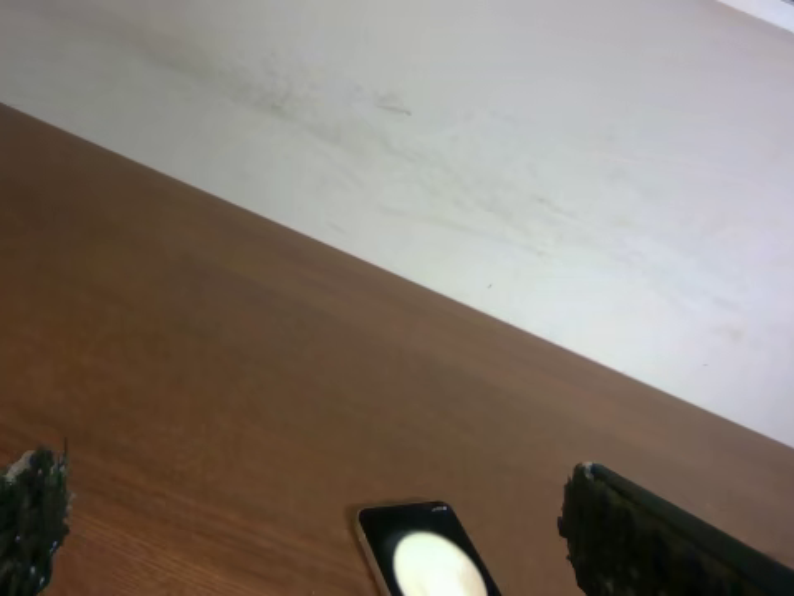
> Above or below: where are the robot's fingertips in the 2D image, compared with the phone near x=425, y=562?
above
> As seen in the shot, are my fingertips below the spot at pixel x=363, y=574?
no
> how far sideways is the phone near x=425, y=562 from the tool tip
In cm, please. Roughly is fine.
right 6 centimeters
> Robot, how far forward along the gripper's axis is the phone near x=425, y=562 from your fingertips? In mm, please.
137 millimeters
